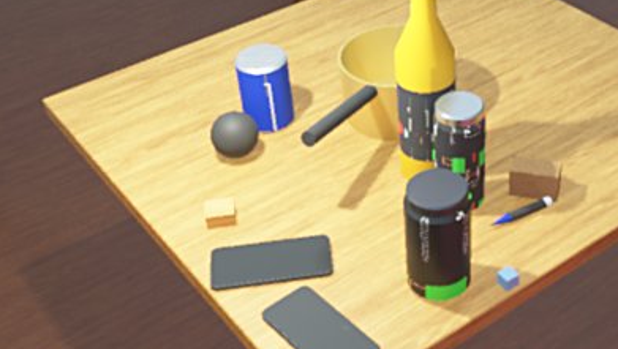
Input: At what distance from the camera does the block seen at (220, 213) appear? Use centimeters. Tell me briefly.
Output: Estimated at 123.5 centimetres.
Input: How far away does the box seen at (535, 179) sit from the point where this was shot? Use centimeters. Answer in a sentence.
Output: The camera is 120.5 centimetres from the box seen at (535, 179).
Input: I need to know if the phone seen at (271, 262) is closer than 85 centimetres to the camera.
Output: No.
